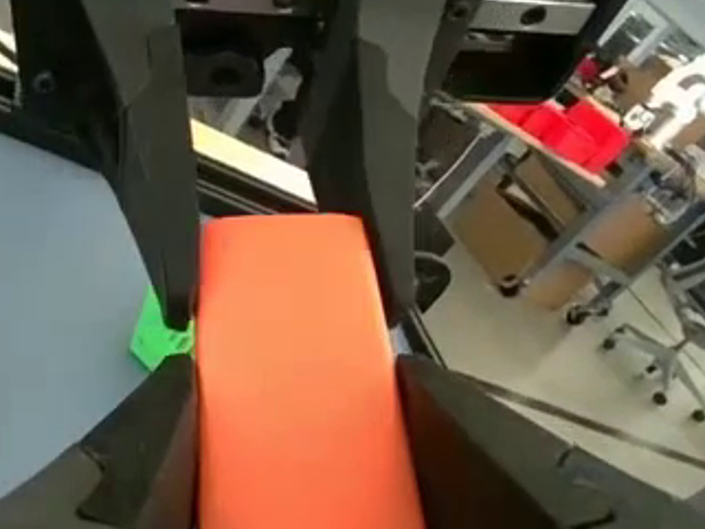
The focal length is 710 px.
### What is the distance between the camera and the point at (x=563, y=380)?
11 feet

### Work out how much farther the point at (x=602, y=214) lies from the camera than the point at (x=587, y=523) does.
12 feet

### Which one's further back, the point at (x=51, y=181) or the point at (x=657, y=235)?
the point at (x=657, y=235)

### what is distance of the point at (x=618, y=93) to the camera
12 feet

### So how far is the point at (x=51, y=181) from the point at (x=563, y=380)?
11 feet

